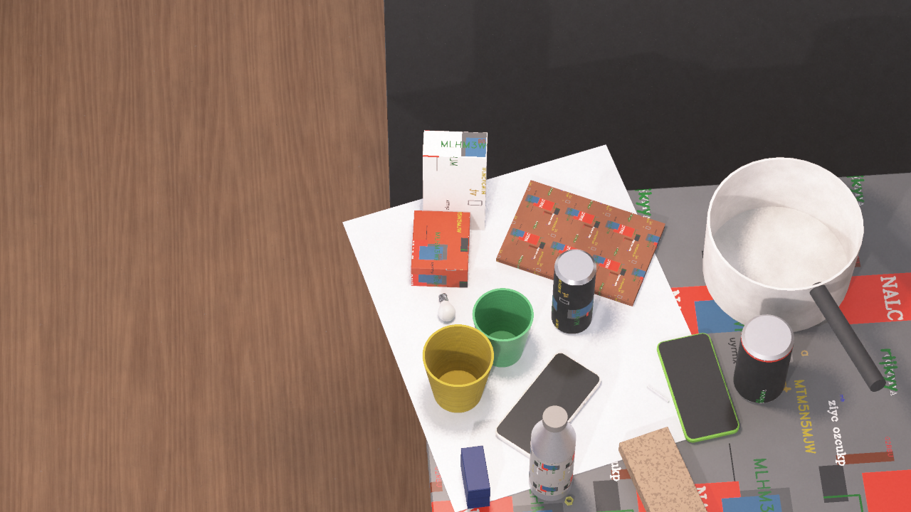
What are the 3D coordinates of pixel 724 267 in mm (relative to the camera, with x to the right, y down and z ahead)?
(343, 14, 3608)

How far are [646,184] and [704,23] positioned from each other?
42.9 cm

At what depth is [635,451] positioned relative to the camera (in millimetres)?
3563

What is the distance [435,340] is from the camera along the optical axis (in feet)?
11.73

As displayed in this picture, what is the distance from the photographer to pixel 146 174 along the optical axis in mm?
4884

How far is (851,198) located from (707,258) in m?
0.20

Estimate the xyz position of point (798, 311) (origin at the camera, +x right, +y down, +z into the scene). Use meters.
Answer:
(0.440, 0.072, 3.632)

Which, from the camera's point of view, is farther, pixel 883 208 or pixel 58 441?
pixel 58 441

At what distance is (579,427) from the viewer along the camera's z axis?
360.6cm

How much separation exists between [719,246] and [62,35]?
1.70m

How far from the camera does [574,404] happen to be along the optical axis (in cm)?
361.3

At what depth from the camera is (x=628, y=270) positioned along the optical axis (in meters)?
3.71

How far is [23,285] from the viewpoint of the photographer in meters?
4.77

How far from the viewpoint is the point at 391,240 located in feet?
12.29

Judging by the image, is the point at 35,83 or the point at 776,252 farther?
the point at 35,83

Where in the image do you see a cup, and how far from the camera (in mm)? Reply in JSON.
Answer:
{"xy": [457, 366], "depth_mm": 3637}

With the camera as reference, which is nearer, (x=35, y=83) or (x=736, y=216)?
(x=736, y=216)

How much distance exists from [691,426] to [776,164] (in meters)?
0.37
